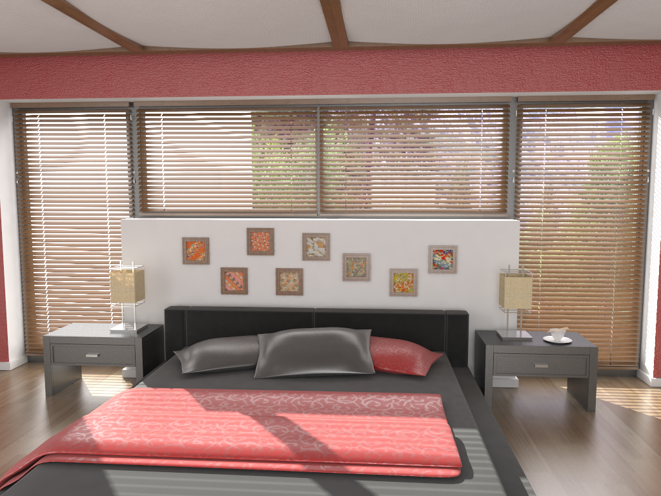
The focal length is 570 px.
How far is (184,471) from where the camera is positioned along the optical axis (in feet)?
7.37

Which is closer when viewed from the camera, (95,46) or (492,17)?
(492,17)

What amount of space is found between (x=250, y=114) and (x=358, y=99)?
83cm

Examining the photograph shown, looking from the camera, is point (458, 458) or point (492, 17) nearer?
point (458, 458)

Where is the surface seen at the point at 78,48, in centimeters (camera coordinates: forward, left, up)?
(388, 171, 135)

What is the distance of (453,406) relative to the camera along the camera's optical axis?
292cm

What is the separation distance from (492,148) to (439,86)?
63 centimetres

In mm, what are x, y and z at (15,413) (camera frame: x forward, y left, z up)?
(3638, 2004, -1052)

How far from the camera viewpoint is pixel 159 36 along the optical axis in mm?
3488

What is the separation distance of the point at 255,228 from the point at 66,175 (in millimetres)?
1642

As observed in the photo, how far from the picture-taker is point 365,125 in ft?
14.2

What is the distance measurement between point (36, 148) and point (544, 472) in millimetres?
4234

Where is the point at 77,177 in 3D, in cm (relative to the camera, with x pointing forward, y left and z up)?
(454, 201, 56)

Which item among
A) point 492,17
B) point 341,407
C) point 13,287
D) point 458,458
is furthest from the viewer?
point 13,287

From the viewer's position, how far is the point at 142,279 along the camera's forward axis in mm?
4119

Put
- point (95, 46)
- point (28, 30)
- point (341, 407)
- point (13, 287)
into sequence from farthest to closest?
point (13, 287) > point (95, 46) > point (28, 30) > point (341, 407)

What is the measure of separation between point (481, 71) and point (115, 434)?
10.7ft

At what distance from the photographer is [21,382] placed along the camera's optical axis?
4.23 m

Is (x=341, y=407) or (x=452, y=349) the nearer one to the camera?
(x=341, y=407)

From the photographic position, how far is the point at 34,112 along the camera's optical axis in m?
4.50

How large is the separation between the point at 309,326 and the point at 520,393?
155 centimetres

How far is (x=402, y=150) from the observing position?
431 cm

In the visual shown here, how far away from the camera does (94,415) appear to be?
2681 millimetres
